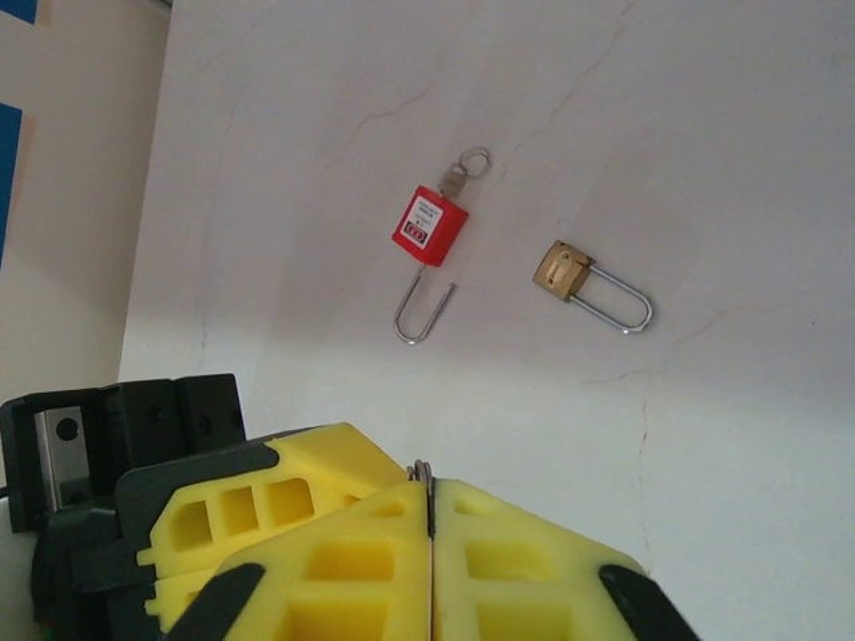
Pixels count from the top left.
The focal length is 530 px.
<question>What gripper opening do I need for the red lock @ [432, 223]? Tell me briefly.</question>
<answer>Somewhere near 41 mm.</answer>
<question>In this image, which is closer: the red lock @ [432, 223] or the brass padlock @ [565, 267]? Tell me briefly.</question>
<answer>It's the brass padlock.</answer>
